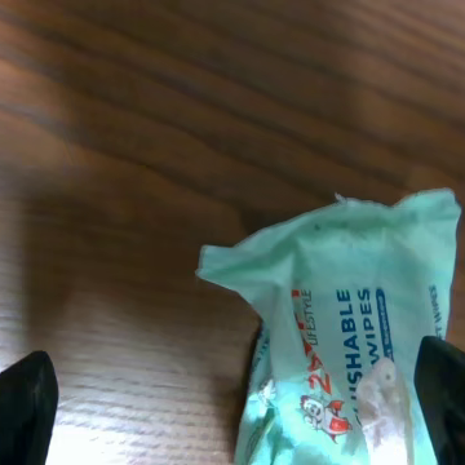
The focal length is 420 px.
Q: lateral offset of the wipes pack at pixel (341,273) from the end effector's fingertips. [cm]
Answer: Something like 3.3 cm right.
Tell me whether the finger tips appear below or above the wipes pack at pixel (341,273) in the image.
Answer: The finger tips appear below the wipes pack at pixel (341,273) in the image.
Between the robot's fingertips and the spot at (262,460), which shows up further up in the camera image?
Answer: The robot's fingertips are further up in the camera image.
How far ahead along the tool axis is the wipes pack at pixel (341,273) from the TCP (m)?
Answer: About 0.032 m.
